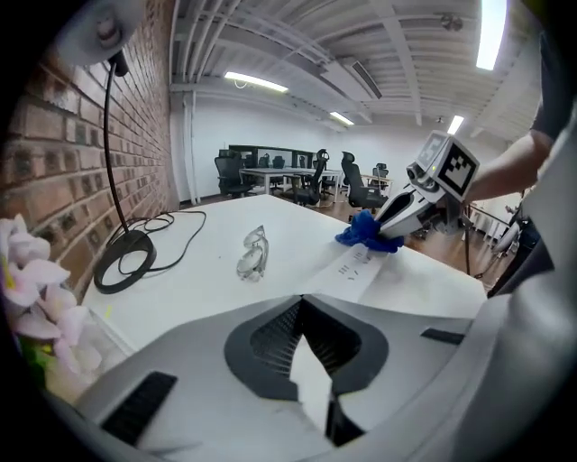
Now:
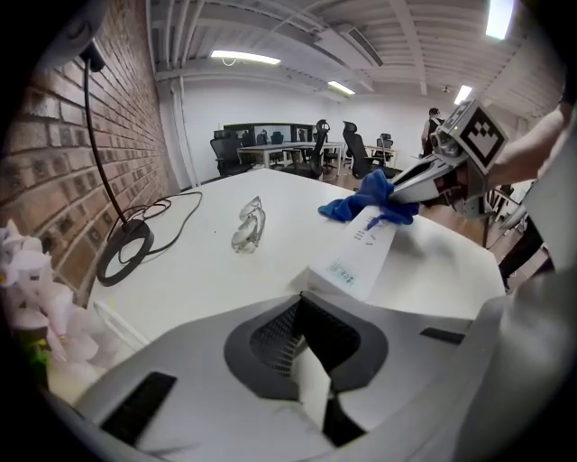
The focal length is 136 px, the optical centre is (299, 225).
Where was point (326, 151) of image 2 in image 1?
[325, 178]
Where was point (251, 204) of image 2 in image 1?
[256, 233]
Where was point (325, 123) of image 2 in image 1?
[325, 152]
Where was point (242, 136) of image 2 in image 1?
[245, 157]
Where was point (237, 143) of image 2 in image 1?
[240, 164]
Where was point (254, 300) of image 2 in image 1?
hidden
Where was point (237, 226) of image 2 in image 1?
[242, 253]
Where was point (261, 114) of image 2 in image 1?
[266, 138]
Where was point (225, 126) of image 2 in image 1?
[230, 146]
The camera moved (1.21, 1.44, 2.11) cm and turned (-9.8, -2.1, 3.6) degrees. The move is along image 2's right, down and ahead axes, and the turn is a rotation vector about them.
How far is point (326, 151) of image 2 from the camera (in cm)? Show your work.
In image 1: (325, 178)
Lens distortion: too large to triangulate
Estimated depth: about 344.6 cm
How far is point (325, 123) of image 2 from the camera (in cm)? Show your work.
In image 1: (325, 152)
Lens distortion: too large to triangulate
Estimated depth: about 156.6 cm
